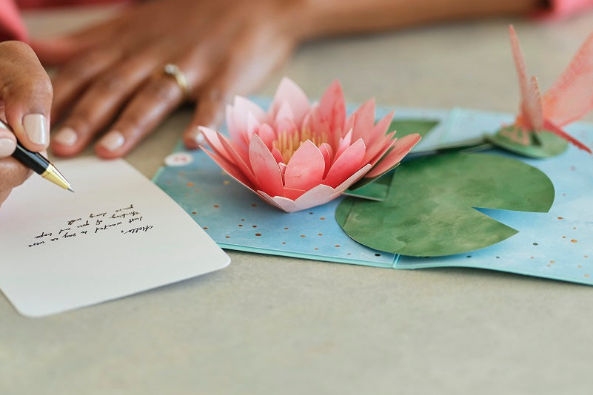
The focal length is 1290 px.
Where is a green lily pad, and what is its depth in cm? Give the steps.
Pixel: (446, 205)
Edge pixels: (341, 227), (550, 181)
Apparent span = sqrt((550 - 341)^2 + (227 - 181)^2) = 214 px
Actual span: about 11.4 cm
Distance = focal length * actual span / apparent span = 1290 * 11.4 / 214 = 68.7 cm
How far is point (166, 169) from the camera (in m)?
0.743
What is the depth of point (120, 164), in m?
0.750
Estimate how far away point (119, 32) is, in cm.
89.4
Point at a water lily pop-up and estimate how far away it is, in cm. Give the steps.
Pixel: (305, 146)
Edge pixels: (204, 148), (419, 139)
Apparent span = sqrt((419 - 204)^2 + (148 - 139)^2) = 215 px
Actual span: about 11.5 cm
Distance = focal length * actual span / apparent span = 1290 * 11.5 / 215 = 69.0 cm
